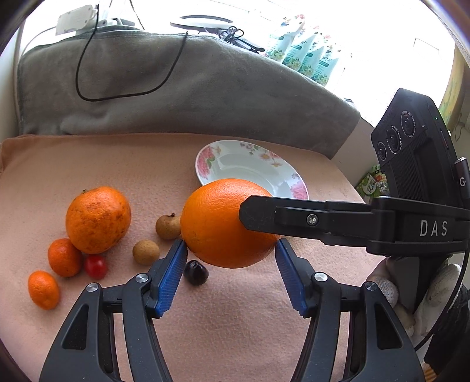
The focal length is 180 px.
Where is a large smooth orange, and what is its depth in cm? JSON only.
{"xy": [213, 231], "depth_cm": 10.1}
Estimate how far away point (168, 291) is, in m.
0.078
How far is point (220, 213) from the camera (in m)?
0.103
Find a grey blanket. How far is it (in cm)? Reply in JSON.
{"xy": [221, 89], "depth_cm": 25.7}
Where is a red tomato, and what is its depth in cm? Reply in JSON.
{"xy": [95, 266], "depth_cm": 12.2}
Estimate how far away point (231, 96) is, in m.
0.273
